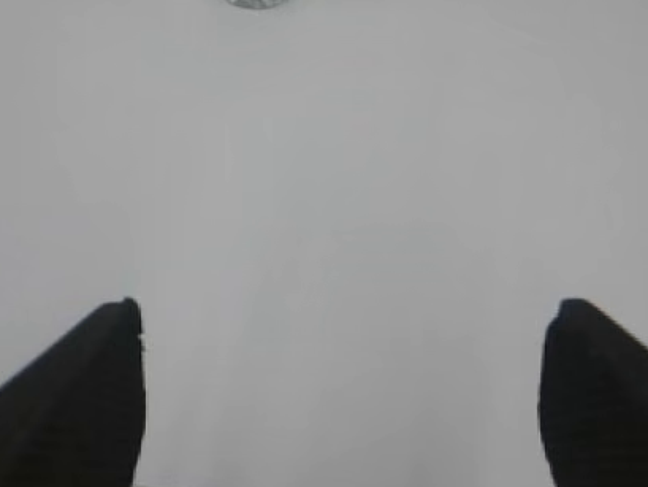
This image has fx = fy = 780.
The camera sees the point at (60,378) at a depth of 0.100 meters.
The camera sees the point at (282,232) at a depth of 0.396 meters.
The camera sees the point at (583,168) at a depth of 0.431 meters.
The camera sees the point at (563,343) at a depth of 0.117 meters.
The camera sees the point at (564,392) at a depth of 0.117 meters.
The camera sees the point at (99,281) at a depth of 0.374 meters.
